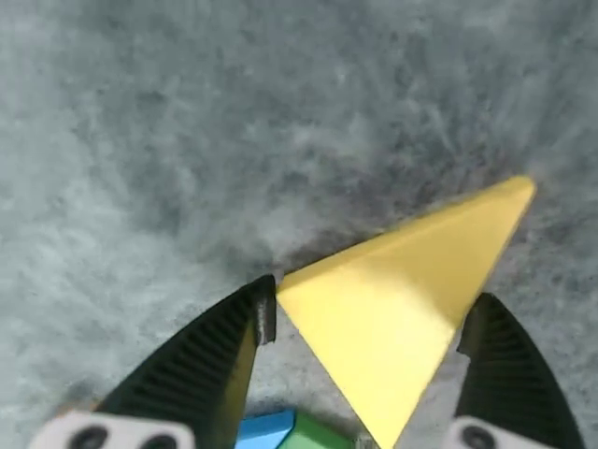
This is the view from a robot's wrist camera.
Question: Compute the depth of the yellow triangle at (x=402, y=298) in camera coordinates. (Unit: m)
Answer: 0.110 metres

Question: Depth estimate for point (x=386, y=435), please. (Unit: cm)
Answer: 13.4 centimetres

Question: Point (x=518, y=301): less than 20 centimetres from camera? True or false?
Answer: true

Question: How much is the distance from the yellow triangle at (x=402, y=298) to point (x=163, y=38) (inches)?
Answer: 3.4 inches

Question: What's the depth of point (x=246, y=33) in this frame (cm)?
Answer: 9.5 centimetres

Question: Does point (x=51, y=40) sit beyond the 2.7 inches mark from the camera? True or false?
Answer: true

